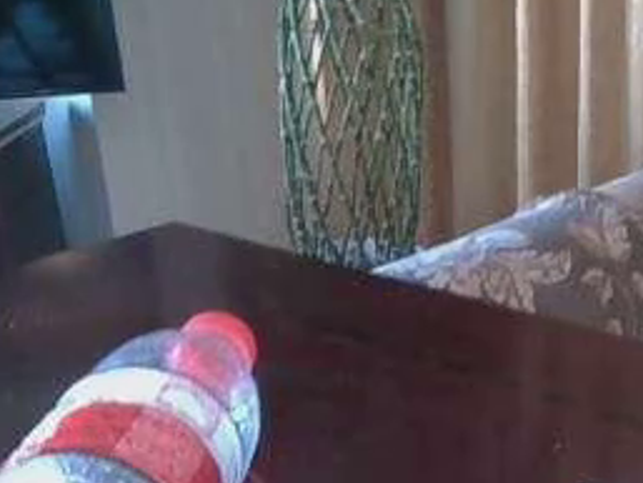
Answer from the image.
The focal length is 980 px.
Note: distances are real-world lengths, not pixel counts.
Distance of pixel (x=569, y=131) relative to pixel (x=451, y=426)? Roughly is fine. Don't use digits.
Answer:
Seven feet
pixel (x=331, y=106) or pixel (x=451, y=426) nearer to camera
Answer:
Pixel (x=451, y=426)
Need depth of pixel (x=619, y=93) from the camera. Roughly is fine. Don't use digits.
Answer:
Eight feet
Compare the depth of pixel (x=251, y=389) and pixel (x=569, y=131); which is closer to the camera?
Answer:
Pixel (x=251, y=389)
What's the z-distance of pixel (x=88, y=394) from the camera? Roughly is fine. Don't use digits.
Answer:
One foot
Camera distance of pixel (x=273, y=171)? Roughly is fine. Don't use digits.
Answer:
Ten feet
